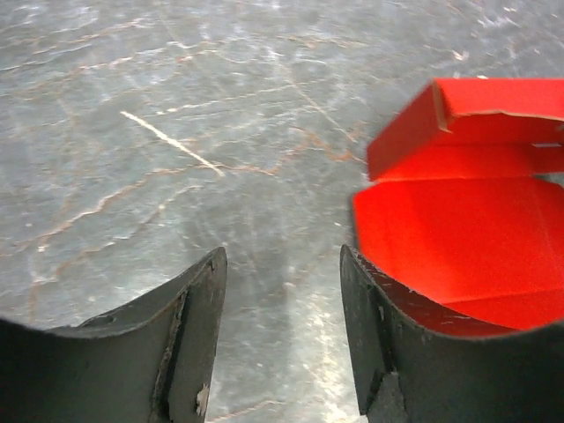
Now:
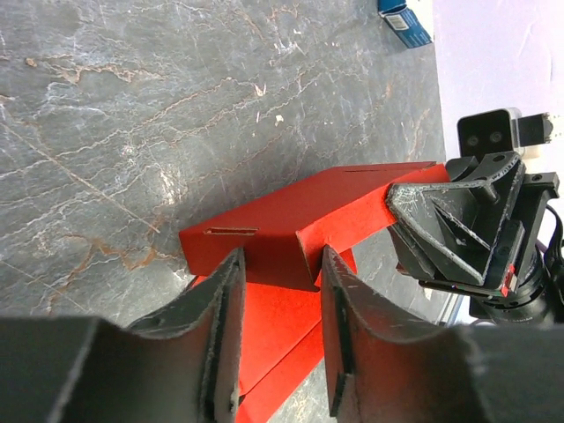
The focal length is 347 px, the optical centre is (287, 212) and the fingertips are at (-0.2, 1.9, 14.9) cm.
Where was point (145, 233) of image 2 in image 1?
[344, 140]
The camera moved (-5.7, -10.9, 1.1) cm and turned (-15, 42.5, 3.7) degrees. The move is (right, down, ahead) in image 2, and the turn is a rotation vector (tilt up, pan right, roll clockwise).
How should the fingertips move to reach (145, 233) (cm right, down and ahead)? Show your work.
In image 1: (344, 140)
Lens distortion: small
Without the rotation = (344, 140) rotated by (15, -42.5, -3.7) degrees = (38, 12)
Parallax in y = 12 - 233 = -221 px
Pixels from centre = 12 - 212 = -200 px
Depth = (focal length × move down - pixels from centre × move ahead) / parallax = (347 × (-10.9) - (-200) × 1.1) / (-221) = (-3782.3 - (-220)) / (-221) = -3562.3 / (-221) = 16.1 cm
Right of the camera = (x - centre x) × depth / focal length = (145 - 287) × 16.1 / 347 = -6.6 cm
Down from the camera = (y - centre y) × depth / focal length = (233 - 212) × 16.1 / 347 = 1.0 cm
Offset = (right, down, depth) - fingertips = (-6.6, 1.0, 16.1) - (-0.2, 1.9, 14.9) = (-6.4, -0.9, 1.2) cm
Would closing now pinch that exact spot? no
